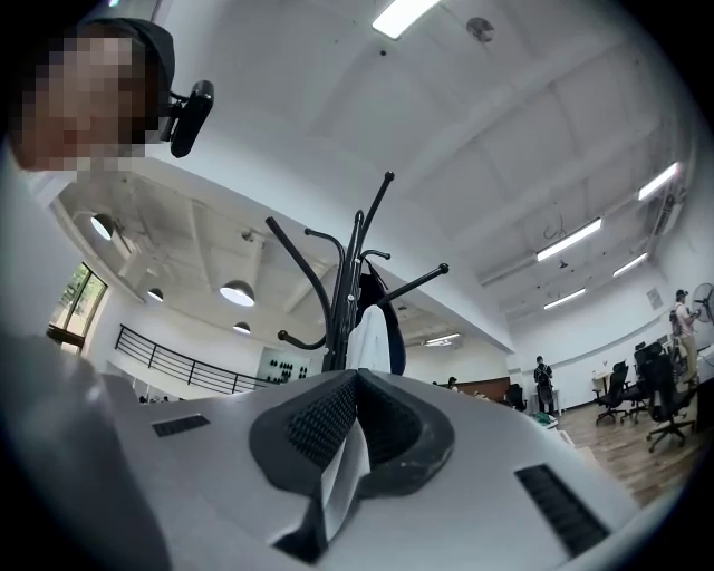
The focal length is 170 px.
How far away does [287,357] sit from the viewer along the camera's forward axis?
21.437ft

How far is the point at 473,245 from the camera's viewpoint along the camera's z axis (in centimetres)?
282.7

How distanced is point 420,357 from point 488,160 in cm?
627.7

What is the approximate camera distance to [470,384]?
14.719ft

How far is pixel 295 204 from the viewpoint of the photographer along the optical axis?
3.434ft

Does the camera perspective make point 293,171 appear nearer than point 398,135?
Yes

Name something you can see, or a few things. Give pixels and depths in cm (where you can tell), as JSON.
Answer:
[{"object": "garment", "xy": [372, 339]}, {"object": "rack", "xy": [344, 300], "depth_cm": 30.5}]

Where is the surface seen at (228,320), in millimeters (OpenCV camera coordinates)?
(-4391, 1151, 4830)

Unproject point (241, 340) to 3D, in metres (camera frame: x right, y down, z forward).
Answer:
(-3.999, 1.857, 4.981)

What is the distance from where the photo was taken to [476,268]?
324.7 cm

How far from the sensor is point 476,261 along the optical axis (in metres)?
3.110

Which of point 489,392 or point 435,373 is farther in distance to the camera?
point 435,373

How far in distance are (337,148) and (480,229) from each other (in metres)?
2.623

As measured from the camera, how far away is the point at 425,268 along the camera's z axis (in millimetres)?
1792

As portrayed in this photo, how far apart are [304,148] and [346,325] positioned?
192.7 centimetres

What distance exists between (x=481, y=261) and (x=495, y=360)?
3.485 metres

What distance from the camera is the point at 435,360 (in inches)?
217.31

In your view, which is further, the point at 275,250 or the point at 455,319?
the point at 275,250
